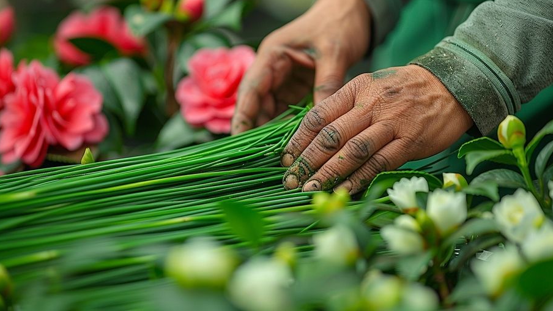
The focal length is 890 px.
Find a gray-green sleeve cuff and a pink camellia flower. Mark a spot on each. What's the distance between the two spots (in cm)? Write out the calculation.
Gray-green sleeve cuff: at (473, 82), depth: about 75.3 cm
Pink camellia flower: at (95, 29), depth: about 104.5 cm
Difference across the image: about 39.9 cm
Depth difference = 104.5 - 75.3 = 29.2 cm
Total distance = sqrt(difference across the image^2 + depth difference^2) = sqrt(39.9^2 + 29.2^2) = 49.4 cm
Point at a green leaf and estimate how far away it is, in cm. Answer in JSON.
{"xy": [127, 89], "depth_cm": 96.3}
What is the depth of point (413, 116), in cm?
75.2
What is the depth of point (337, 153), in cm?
74.6
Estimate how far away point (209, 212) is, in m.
0.689
